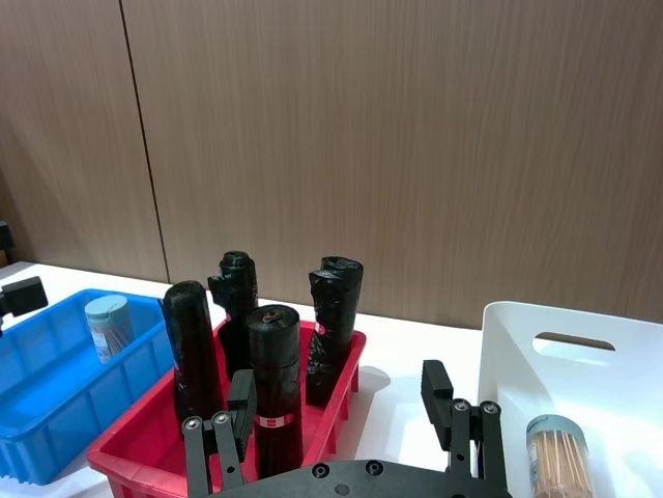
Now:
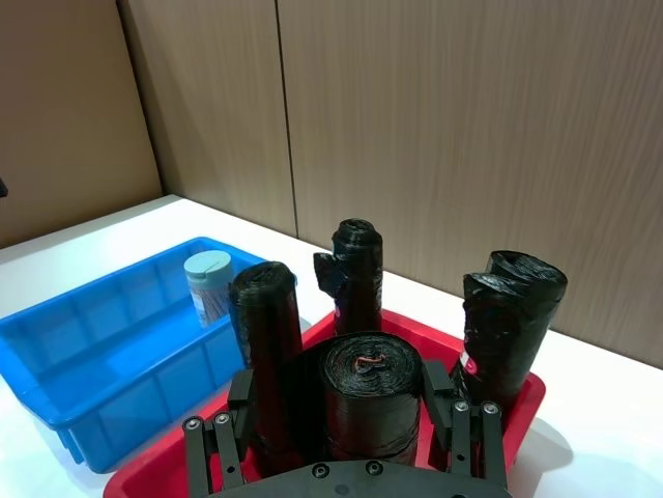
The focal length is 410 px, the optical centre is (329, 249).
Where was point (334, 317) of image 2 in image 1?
[225, 322]
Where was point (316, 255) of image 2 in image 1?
[209, 278]
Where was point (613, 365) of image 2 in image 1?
[409, 328]
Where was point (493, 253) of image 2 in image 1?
[323, 258]
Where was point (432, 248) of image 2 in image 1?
[285, 273]
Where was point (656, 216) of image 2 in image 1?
[412, 231]
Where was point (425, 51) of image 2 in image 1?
[262, 134]
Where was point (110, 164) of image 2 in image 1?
out of view
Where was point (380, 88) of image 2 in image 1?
[232, 159]
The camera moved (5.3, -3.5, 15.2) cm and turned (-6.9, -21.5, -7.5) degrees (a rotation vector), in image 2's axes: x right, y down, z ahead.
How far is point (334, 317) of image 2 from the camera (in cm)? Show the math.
In image 1: (225, 322)
Lens distortion: small
Without the rotation = (225, 322) rotated by (6.9, 21.5, 7.5) degrees = (376, 267)
Parallax in y = 267 − 317 = -50 px
Pixels from centre = 267 − 249 = 18 px
Depth = (focal length × move down − pixels from centre × move ahead) / parallax = (410 × (-3.5) − 18 × 15.2) / (-50) = (-1435 − 273.6) / (-50) = -1708.6 / (-50) = 34.2 cm
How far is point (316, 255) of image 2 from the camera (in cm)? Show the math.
In image 1: (209, 278)
Lens distortion: small
Without the rotation = (209, 278) rotated by (6.9, 21.5, 7.5) degrees = (367, 223)
Parallax in x = 367 − 316 = 51 px
Pixels from centre = 367 − 329 = 38 px
Depth = (focal length × move right − pixels from centre × move ahead) / parallax = (410 × 5.3 − 38 × 15.2) / 51 = (2173 − 577.6) / 51 = 1595.4 / 51 = 31.3 cm
